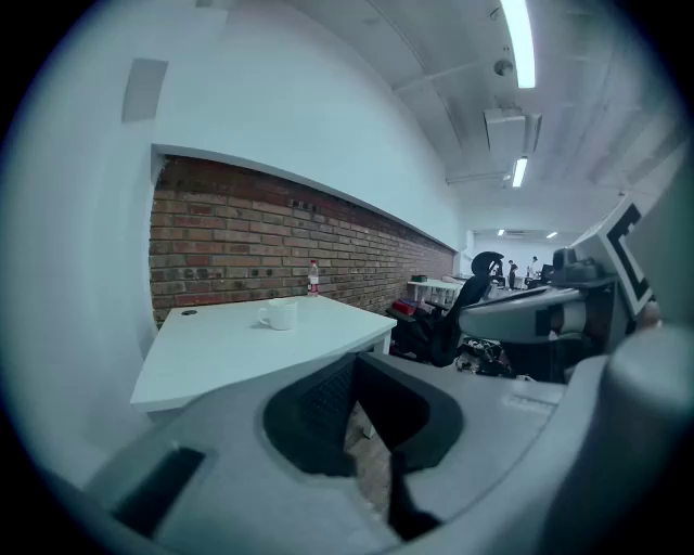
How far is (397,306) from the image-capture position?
1.675 meters

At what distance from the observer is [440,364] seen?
890 millimetres

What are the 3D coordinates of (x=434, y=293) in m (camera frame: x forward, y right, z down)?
(1.903, 1.067, 0.208)

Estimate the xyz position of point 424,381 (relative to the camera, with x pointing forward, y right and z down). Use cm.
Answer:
(6.8, 3.7, 5.1)

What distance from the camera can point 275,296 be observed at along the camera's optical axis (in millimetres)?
871

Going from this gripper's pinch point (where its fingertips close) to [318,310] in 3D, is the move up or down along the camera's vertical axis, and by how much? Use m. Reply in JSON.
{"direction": "down", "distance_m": 0.102}

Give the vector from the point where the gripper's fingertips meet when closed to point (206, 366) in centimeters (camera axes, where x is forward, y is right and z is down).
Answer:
(16.1, -32.7, 15.0)

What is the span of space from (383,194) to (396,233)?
538mm

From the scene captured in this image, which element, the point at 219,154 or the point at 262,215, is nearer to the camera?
the point at 219,154

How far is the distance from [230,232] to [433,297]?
209.4 centimetres

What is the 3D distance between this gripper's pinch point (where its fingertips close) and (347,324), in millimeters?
497

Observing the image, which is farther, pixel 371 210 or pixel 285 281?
pixel 371 210

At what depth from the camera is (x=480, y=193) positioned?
293.7cm

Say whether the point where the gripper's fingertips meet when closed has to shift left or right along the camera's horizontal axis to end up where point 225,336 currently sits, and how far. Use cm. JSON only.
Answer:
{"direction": "left", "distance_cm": 38.1}

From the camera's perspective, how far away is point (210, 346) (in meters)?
0.347

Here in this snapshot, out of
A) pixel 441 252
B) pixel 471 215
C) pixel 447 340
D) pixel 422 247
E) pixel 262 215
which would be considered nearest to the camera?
pixel 262 215

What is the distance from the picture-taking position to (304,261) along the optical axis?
3.214 feet

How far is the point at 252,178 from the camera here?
0.705m

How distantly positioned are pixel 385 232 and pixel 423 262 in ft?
3.485

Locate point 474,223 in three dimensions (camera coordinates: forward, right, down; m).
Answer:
(3.274, 3.019, -1.273)

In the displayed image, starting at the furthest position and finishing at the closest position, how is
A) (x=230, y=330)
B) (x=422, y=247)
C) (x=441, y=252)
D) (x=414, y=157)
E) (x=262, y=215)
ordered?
(x=441, y=252) → (x=422, y=247) → (x=414, y=157) → (x=262, y=215) → (x=230, y=330)

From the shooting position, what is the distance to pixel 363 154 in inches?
41.27

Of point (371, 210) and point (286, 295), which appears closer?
point (286, 295)

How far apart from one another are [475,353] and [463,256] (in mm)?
3087

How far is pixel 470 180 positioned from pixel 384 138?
242.5 cm

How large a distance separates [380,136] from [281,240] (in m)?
1.250

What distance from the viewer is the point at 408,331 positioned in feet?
3.514
